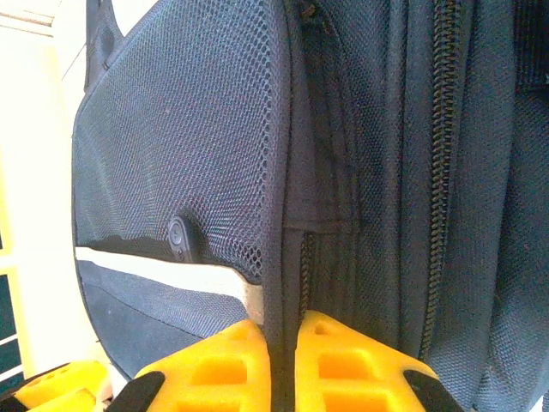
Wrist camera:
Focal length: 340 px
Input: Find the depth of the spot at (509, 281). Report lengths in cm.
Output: About 8.8 centimeters
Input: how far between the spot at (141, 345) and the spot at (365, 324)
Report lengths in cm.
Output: About 12.4 centimeters
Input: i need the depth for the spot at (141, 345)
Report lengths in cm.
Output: About 17.3 centimeters
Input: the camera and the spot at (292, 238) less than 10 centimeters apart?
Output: Yes
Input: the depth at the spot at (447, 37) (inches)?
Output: About 3.1 inches
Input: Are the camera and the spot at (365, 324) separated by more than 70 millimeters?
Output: Yes
